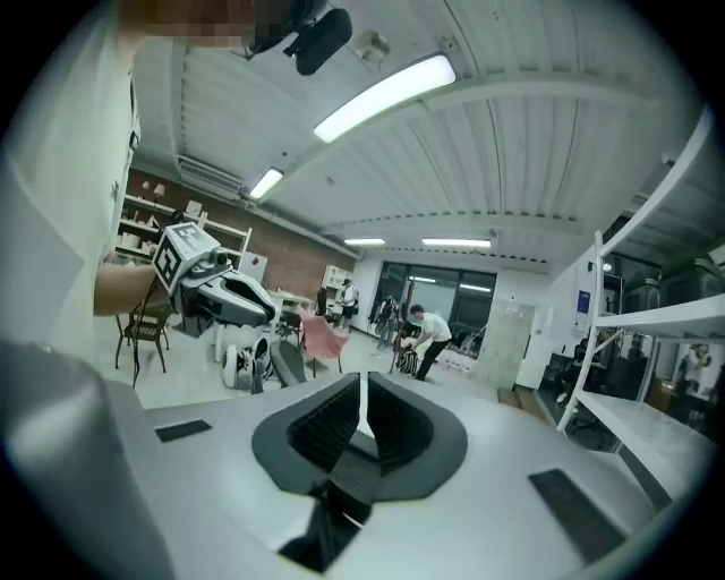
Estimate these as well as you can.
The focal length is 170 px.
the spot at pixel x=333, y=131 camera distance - 1.16 m.
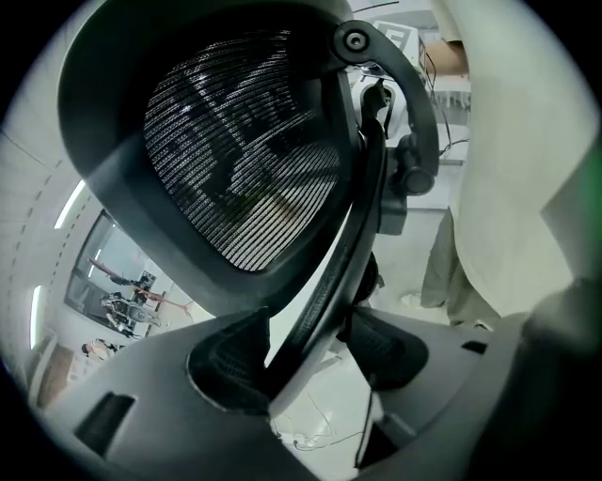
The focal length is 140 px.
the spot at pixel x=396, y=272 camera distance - 1.00 m.
